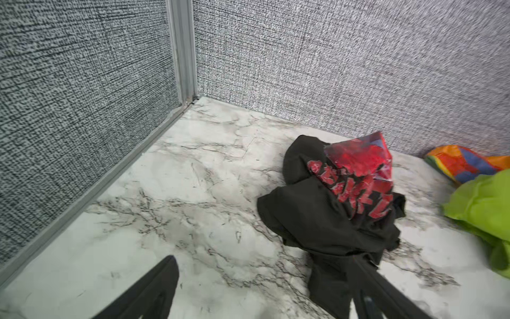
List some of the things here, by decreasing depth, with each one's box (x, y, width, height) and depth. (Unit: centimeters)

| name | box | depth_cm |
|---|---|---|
| multicolored cloth | [424, 145, 86, 39] | 44.4 |
| red plastic bag | [324, 132, 68, 49] | 25.1 |

